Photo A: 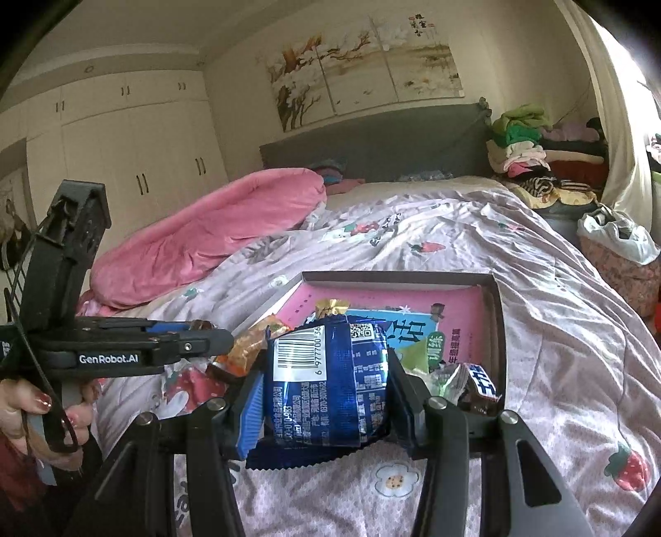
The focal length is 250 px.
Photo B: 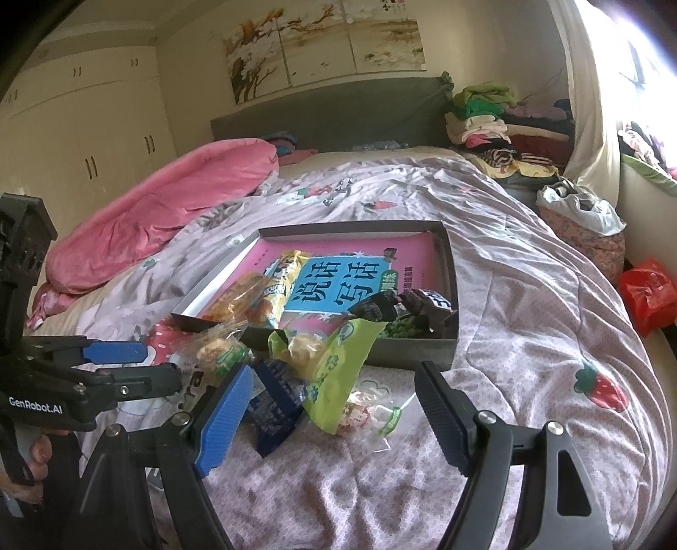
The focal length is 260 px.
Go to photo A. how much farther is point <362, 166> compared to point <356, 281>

About 63.3 inches.

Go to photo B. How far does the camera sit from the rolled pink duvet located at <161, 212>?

It's about 25.0 inches away.

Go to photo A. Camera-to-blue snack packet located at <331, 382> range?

Looks like 3.7 inches.

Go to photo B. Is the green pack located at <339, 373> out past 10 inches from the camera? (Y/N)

N

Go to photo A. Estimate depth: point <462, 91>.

Somewhere near 55.3 inches.

